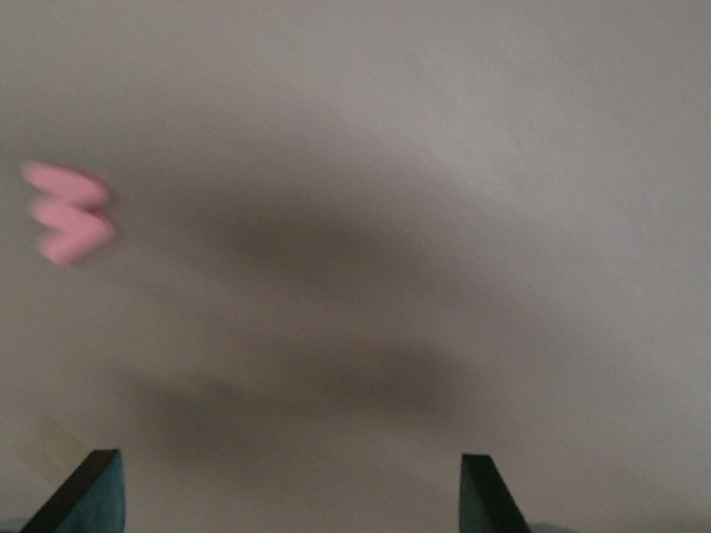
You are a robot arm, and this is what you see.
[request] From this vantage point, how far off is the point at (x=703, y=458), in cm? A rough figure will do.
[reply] ~23 cm.
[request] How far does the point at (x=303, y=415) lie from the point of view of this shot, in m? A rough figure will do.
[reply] ~0.23 m.
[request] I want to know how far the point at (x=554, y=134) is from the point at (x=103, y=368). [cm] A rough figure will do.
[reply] ~19 cm.
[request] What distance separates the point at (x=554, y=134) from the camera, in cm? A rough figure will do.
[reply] ~21 cm.
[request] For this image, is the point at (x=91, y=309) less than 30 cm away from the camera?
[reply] Yep.
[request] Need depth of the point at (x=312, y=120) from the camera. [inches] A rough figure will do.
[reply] ~8 in.
